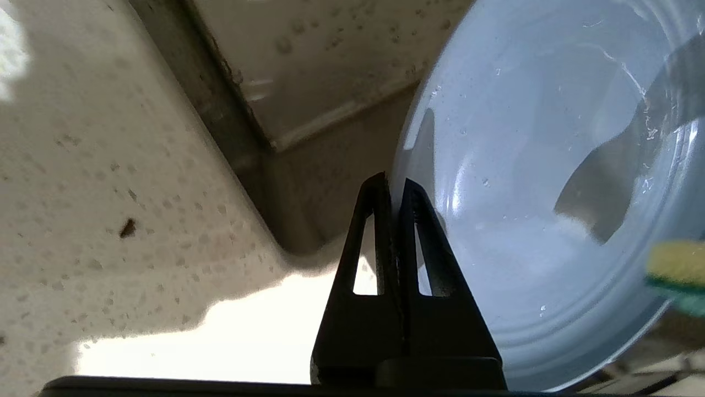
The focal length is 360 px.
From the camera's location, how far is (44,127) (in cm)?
11.8

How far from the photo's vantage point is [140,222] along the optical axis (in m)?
0.134

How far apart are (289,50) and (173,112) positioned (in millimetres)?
222

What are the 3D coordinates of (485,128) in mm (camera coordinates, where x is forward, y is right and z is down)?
(144, 53, -29)

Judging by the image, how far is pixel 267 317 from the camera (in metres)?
0.160

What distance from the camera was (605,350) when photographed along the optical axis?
0.184m

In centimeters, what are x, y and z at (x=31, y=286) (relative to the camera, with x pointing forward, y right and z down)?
(12.8, -11.6, 3.1)

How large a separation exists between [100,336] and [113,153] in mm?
73

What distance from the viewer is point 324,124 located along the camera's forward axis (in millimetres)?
346

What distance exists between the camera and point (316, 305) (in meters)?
0.167

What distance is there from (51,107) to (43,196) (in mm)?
31

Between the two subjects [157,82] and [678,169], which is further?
[678,169]

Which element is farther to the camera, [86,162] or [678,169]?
[678,169]

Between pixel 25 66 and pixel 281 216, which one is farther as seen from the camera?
pixel 281 216

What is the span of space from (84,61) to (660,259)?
0.270 metres

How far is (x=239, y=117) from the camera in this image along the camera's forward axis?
0.320 m

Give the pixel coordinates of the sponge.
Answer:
(677, 275)

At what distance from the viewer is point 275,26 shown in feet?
1.037
